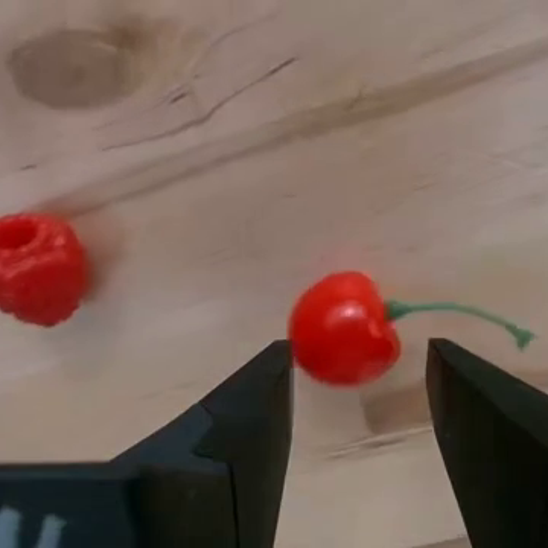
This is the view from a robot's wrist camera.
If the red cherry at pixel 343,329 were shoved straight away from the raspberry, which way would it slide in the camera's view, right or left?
right
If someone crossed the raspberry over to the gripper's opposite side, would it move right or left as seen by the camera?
right
